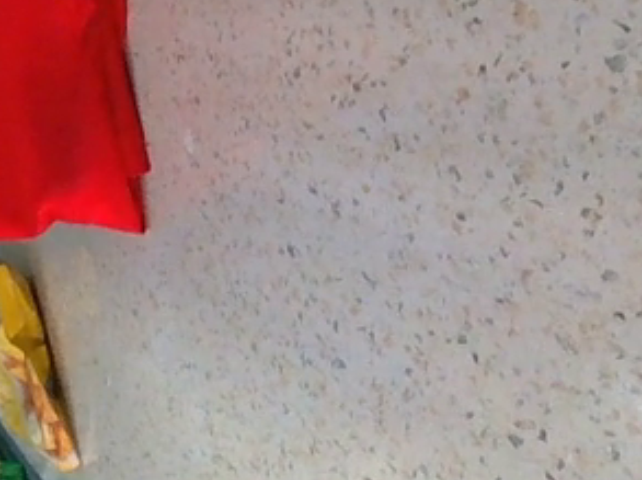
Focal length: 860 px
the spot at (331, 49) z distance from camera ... 0.235m
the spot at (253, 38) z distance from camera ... 0.269m
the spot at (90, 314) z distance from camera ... 0.465m
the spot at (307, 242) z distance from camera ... 0.268m
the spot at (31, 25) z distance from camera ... 0.352m
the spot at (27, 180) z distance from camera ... 0.374m
